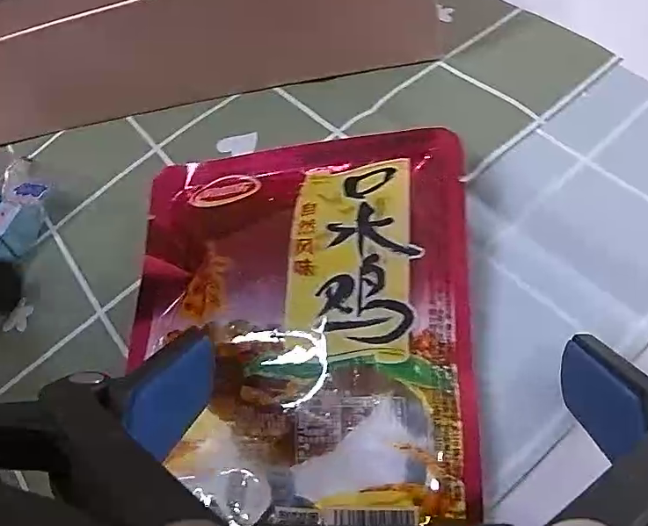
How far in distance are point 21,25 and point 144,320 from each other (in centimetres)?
12.9

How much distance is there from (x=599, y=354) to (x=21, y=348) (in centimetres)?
17.4

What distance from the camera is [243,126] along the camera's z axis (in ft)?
0.77

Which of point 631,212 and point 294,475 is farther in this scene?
point 631,212

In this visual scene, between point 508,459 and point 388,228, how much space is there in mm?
66

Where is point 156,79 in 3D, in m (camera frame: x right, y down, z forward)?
(-0.065, -0.069, 0.238)

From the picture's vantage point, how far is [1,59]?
0.23m

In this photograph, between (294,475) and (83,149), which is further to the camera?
(83,149)

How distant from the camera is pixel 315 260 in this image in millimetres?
167

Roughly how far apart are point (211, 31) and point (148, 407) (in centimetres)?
16.1

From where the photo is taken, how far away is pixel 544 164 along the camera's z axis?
0.20 metres

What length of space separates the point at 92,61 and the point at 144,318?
11.3 centimetres

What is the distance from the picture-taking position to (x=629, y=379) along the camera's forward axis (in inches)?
3.82

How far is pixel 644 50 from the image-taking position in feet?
0.71

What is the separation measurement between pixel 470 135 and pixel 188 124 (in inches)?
4.18

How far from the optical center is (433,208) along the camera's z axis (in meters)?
0.17

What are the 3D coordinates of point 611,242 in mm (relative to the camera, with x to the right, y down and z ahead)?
(82, -5, 175)

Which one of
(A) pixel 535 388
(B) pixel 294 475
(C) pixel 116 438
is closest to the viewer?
(C) pixel 116 438

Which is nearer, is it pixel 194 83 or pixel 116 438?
pixel 116 438

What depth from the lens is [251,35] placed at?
22.3 centimetres

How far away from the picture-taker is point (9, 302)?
0.20 m

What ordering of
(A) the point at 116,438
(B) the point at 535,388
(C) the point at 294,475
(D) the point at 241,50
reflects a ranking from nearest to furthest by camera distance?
1. (A) the point at 116,438
2. (C) the point at 294,475
3. (B) the point at 535,388
4. (D) the point at 241,50

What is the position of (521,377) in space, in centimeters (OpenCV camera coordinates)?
(4.9, 3.0, 15.9)
